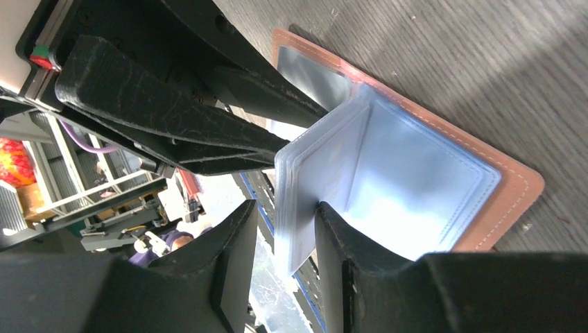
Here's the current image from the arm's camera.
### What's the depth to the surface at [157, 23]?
approximately 124 millimetres

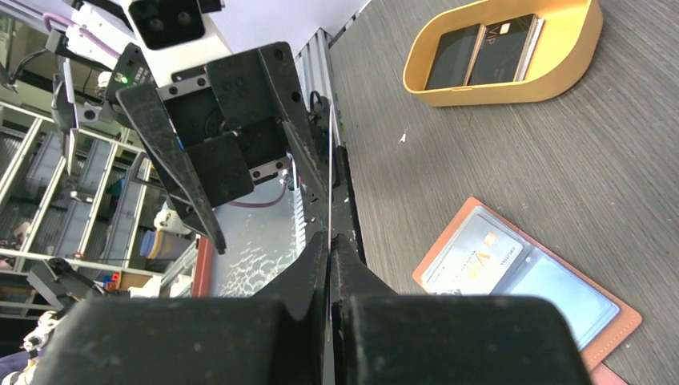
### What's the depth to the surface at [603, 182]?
approximately 264 millimetres

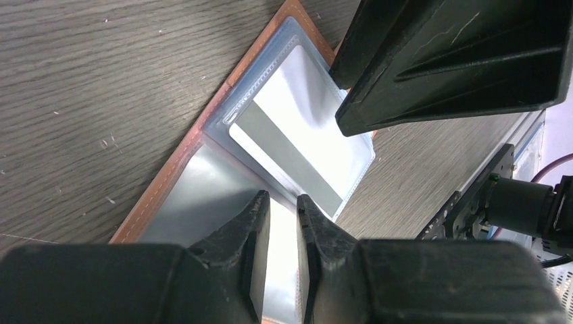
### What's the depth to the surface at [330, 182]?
approximately 171 millimetres

